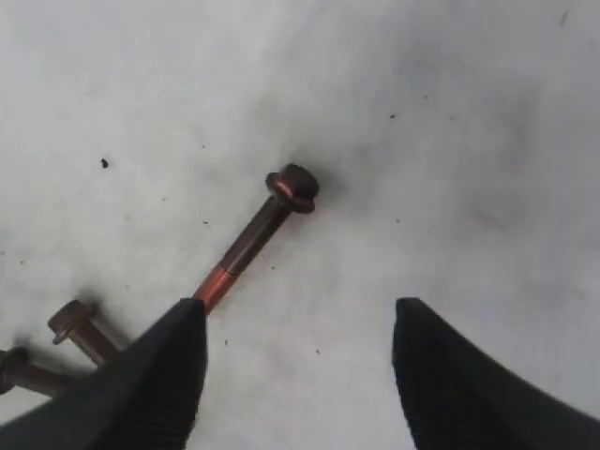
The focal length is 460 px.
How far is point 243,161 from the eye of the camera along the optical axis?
17.6 cm

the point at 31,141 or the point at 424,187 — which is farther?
the point at 31,141

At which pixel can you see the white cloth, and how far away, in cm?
[450, 142], 15.6 cm

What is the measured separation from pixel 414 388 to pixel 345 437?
0.091 m

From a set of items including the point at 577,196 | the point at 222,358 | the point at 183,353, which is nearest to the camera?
the point at 183,353

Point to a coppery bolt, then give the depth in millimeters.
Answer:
(250, 240), 165 millimeters

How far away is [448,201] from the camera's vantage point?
15.9 centimetres

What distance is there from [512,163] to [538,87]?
25 millimetres

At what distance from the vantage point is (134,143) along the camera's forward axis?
0.186m

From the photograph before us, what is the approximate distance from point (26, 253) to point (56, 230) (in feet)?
0.067

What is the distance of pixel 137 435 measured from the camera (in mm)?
72

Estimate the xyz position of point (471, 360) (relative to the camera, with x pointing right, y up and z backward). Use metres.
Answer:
(0.032, -0.029, -0.086)

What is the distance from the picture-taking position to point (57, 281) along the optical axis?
204 mm

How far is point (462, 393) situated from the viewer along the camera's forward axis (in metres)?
0.078

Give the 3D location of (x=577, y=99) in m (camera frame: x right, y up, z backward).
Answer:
(0.087, 0.033, -0.146)

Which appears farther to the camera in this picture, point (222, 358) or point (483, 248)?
point (222, 358)

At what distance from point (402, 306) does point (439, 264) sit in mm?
56

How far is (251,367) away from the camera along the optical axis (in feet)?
0.608

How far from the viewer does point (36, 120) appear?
0.645ft
